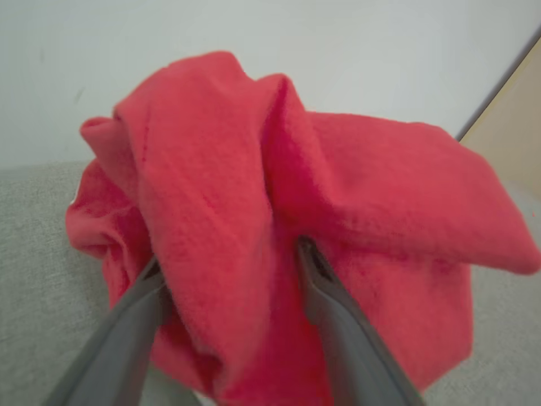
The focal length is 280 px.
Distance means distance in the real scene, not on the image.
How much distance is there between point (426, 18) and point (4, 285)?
664mm

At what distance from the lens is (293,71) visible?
429mm

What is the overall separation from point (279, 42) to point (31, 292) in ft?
1.300

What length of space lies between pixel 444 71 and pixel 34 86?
29.54 inches

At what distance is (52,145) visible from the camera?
30.0cm

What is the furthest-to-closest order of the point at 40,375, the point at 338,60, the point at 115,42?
the point at 338,60, the point at 115,42, the point at 40,375

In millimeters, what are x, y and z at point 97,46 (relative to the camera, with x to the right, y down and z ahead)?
(-176, -160, 271)

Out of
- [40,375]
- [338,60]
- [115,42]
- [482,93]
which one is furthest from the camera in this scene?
[482,93]

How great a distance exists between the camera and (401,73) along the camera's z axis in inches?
22.47

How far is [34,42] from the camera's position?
0.239 m

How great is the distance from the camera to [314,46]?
422 mm

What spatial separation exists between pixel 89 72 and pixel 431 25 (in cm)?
56.7

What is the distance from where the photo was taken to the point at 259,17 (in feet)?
1.148

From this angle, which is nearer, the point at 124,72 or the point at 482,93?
the point at 124,72

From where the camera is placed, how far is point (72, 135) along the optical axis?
308mm

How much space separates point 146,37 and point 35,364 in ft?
1.043

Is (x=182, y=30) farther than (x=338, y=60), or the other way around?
(x=338, y=60)

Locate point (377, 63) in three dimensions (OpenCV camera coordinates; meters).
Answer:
(0.186, -0.245, 0.517)

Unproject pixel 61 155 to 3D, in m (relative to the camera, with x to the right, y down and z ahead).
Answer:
(-0.256, -0.059, 0.314)

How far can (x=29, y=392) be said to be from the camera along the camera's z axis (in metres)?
0.078

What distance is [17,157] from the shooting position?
285 mm

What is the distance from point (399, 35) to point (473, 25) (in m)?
0.221

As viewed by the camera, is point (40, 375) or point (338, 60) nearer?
point (40, 375)
